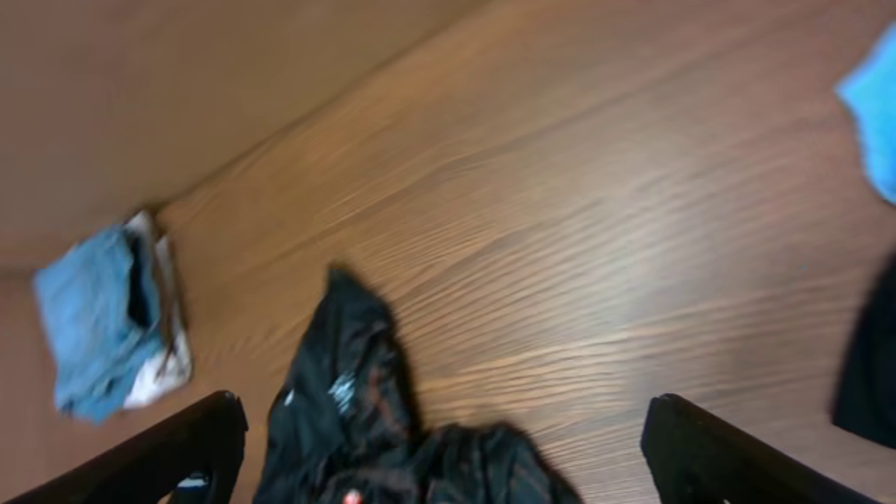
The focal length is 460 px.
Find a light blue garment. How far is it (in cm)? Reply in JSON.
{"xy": [101, 343], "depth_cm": 66.0}
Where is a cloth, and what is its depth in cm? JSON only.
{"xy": [353, 452], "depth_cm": 51.1}
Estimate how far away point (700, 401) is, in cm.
38.3
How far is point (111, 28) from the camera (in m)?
0.394
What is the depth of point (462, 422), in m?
0.484
